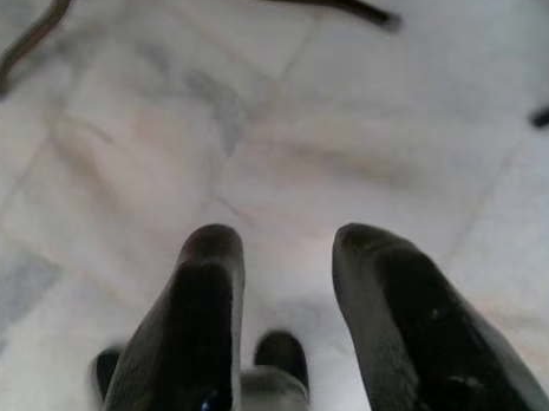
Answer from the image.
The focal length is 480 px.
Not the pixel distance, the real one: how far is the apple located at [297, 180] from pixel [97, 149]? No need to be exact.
There isn't an apple in this view.
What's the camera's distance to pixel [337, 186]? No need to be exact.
Looks like 65 cm.
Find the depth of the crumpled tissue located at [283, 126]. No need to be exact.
This image doesn't seem to have a crumpled tissue in it.
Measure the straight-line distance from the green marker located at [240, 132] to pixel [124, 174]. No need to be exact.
No green marker in view, so I can't say.
